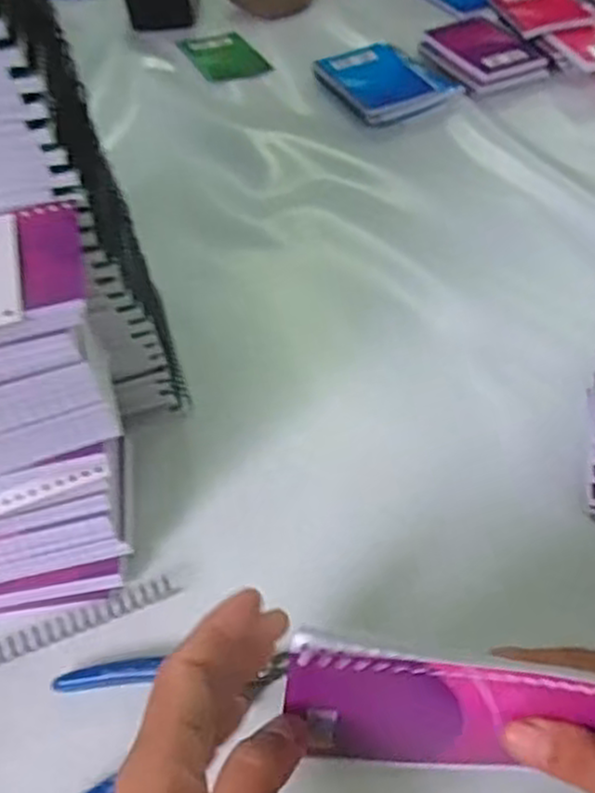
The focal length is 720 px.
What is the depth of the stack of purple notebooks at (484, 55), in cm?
78.1
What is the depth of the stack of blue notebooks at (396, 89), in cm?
74.8
